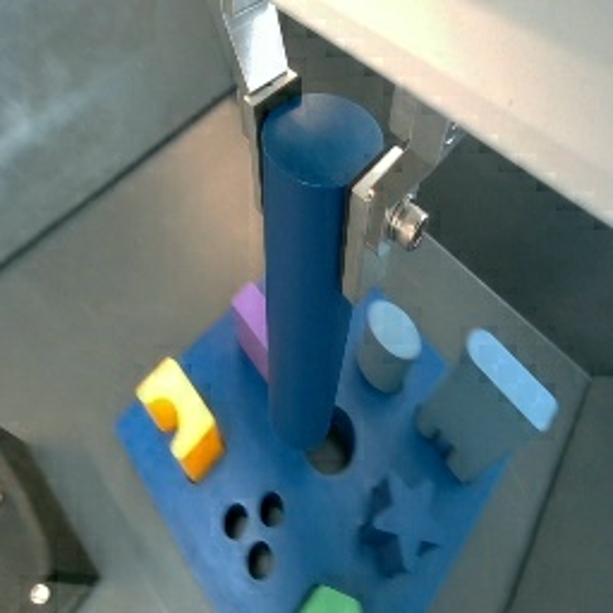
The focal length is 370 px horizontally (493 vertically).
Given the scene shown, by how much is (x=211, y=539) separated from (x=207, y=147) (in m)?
0.359

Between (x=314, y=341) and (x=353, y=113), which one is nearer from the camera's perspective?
(x=353, y=113)

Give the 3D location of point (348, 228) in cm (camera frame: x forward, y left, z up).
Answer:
(12.1, -1.6, 1.9)

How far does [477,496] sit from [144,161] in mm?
451

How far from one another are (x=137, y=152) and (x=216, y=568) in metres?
0.376

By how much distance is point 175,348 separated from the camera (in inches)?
14.63

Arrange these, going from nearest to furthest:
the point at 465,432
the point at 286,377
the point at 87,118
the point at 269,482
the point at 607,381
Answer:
the point at 286,377
the point at 465,432
the point at 269,482
the point at 607,381
the point at 87,118

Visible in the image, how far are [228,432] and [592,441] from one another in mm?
319

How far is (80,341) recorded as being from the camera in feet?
1.214

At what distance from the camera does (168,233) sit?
0.426m

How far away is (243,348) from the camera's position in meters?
0.318

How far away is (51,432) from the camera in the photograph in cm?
33.5

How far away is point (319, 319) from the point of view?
154 millimetres

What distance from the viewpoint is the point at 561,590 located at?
27.7 centimetres

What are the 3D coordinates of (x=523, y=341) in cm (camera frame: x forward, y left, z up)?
(39.1, -23.6, -2.8)

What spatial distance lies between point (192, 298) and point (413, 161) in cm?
32.3

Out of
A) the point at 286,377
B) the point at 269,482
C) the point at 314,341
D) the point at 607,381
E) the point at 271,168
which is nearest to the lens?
the point at 271,168

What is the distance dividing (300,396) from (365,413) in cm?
12.5

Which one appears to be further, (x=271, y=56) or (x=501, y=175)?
(x=501, y=175)

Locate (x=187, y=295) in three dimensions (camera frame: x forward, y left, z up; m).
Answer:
(0.396, 0.118, 0.008)

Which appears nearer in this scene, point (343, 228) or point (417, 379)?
point (343, 228)

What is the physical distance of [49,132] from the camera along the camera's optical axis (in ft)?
1.349

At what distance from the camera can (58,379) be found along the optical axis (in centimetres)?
35.4
